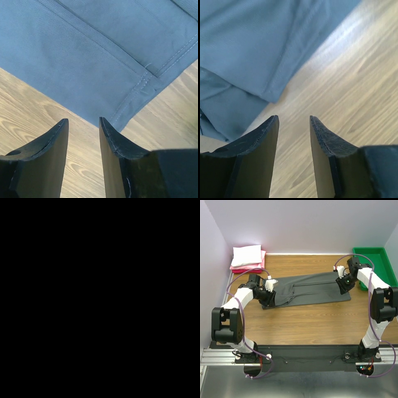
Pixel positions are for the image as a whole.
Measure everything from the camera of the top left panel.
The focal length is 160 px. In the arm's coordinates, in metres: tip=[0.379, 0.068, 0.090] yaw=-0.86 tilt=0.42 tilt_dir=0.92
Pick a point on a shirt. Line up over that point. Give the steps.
Shirt: pixel (92, 54)
Spot straight below the gripper: (89, 94)
Offset right in the picture ≈ 0.005 m
Offset up in the picture ≈ 0.050 m
Picture right, in the arm's axes = (cos(yaw), sin(yaw)) = (cos(-0.86), sin(-0.86)) = (0.652, -0.758)
Picture up, in the arm's axes = (-sin(yaw), cos(yaw)) = (0.758, 0.652)
Move = offset right * picture right + offset up * picture up = 0.005 * (0.652, -0.758) + 0.050 * (0.758, 0.652) = (0.041, 0.029) m
Target = tip + move = (0.379, 0.068) + (0.041, 0.029) = (0.420, 0.097) m
Length of the move = sqrt(0.041^2 + 0.029^2) = 0.050 m
Lined up to begin with (within 0.02 m)? 0.050 >= 0.02, so no
